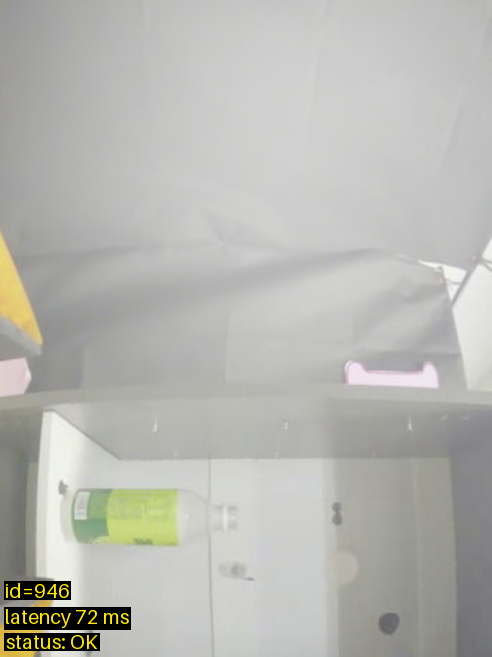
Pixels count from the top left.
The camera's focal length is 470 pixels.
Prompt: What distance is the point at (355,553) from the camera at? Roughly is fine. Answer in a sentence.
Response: In this image, the depth of the point at (355,553) is roughly 0.64 m.

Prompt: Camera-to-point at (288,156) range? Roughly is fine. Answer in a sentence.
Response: The z-distance from the camera to the point at (288,156) is 1.08 m.

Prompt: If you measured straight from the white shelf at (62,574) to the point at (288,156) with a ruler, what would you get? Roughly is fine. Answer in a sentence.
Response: Taking depth into account, the white shelf at (62,574) and the point at (288,156) are 1.01 m apart.

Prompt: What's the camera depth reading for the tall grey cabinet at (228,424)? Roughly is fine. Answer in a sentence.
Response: The distance between the lens and the tall grey cabinet at (228,424) is 0.53 m.

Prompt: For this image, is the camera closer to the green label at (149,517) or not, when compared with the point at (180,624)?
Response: yes

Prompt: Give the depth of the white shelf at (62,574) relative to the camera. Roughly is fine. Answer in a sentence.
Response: Measured from the camera, the white shelf at (62,574) is 0.41 m away.

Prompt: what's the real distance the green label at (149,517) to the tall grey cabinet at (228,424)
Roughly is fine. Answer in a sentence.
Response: The direct distance between the green label at (149,517) and the tall grey cabinet at (228,424) works out to 0.15 m.

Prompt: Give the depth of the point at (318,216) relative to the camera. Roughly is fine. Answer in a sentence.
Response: From the lens, the point at (318,216) is about 1.23 m away.

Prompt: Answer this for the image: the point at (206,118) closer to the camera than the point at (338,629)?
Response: no

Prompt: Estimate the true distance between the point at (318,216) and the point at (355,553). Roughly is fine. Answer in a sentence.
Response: As the crow flies, the point at (318,216) to the point at (355,553) is 0.89 m.

